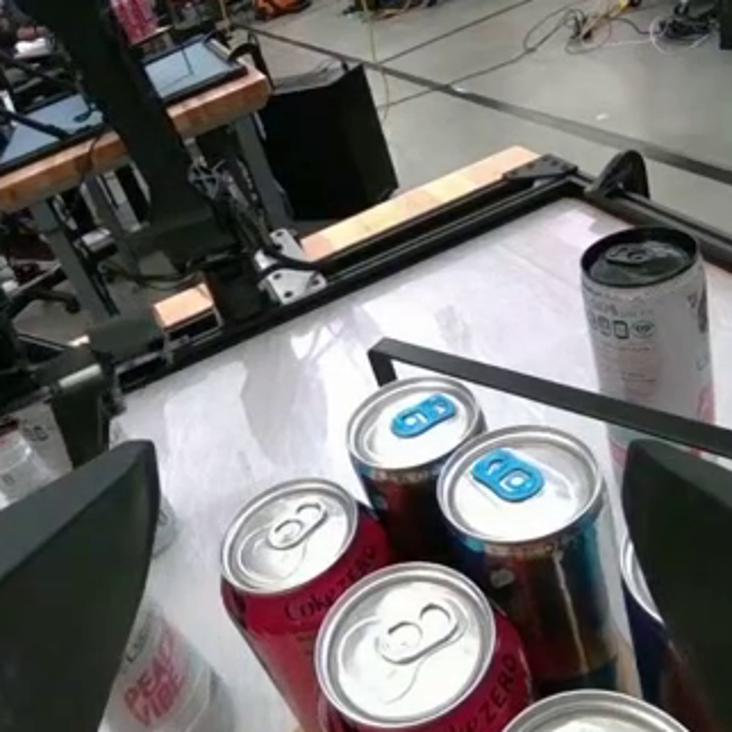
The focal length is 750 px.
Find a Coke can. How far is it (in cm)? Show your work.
Pixel: (414, 419)
Edges: (388, 539), (427, 378)
Size in the image = √((427 - 388)² + (539 - 378)²) = 166 px
Actual size ≈ 6.3 cm
Distance from the camera = focal length · actual size / size in the image = 750 · 6.3 / 166 = 28.5 cm
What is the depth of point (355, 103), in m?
2.652
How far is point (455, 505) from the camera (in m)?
0.237
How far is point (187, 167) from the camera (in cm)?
64.1
